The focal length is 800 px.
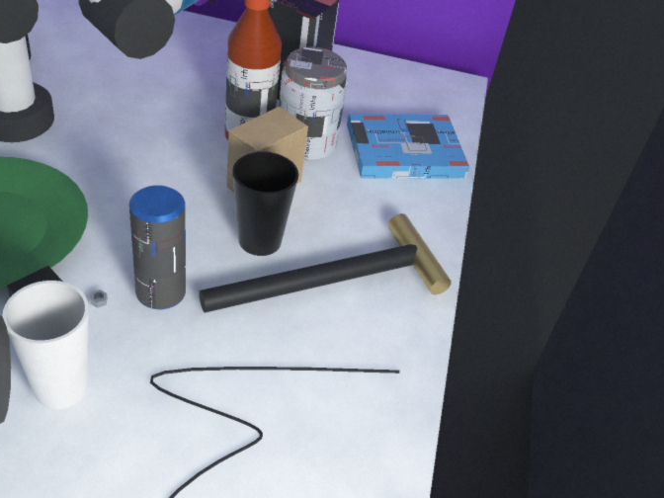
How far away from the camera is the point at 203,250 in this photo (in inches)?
35.83

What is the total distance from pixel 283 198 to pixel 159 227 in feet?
0.495

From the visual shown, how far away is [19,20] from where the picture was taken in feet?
2.972

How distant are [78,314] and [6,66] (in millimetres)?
392

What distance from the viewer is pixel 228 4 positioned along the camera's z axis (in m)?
1.323

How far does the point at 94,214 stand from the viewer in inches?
36.58

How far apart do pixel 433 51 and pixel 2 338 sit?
895mm

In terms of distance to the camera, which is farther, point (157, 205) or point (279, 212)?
point (279, 212)

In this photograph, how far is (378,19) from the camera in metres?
1.285

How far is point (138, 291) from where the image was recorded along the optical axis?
0.829 meters

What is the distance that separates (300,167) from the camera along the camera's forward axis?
99.6 cm

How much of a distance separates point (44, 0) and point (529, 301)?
3.918 ft

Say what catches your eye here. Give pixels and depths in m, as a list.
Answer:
- hammer [337,272]: 0.881 m
- can [158,246]: 0.770 m
- nut [97,295]: 0.839 m

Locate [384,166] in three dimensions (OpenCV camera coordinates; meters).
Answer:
(0.068, -0.106, 1.028)

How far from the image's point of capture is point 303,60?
0.986 meters

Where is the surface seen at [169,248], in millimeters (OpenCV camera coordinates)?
(-159, 0, 778)
